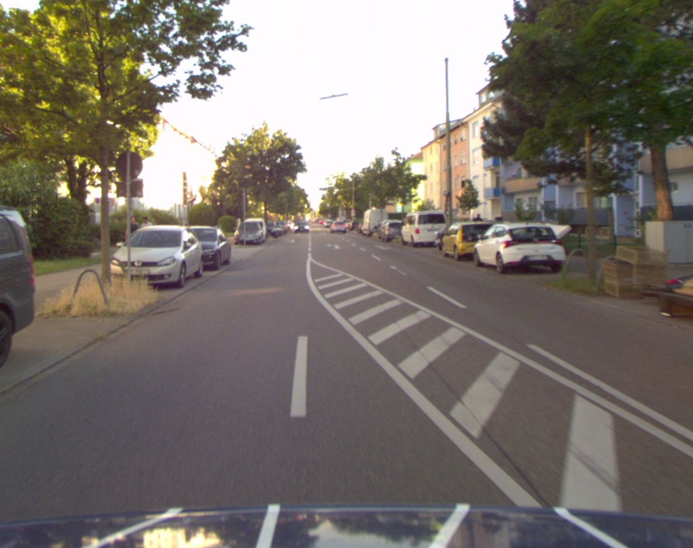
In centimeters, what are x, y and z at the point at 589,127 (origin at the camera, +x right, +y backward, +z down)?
(512, -1265, -322)

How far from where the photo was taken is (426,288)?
13727mm

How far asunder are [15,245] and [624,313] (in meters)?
10.1

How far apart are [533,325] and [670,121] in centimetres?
636

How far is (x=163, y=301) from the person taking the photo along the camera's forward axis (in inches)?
464

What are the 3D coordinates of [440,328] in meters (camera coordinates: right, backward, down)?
(1.31, -8.73, 0.79)

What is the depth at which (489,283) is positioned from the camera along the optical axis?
619 inches

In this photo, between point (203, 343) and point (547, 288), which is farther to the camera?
point (547, 288)

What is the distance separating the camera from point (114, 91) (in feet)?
33.6

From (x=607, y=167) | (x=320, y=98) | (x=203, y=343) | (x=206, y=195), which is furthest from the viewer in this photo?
(x=206, y=195)

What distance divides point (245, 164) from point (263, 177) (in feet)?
7.09

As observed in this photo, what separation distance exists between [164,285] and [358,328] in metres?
5.79

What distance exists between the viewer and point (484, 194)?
193ft

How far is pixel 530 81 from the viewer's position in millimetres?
12922

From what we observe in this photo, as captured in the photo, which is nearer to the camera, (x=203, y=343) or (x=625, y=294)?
(x=203, y=343)

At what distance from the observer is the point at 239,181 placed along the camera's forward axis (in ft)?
140

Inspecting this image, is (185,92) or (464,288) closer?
(185,92)

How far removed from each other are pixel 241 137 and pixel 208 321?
3610cm

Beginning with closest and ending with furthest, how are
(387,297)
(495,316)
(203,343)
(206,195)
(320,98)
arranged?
(203,343)
(495,316)
(387,297)
(320,98)
(206,195)

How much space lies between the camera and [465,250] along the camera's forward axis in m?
21.7

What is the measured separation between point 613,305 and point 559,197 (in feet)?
105

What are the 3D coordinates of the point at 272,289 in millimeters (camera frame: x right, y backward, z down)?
(-1912, -13569, 346)

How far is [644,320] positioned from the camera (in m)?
10.3
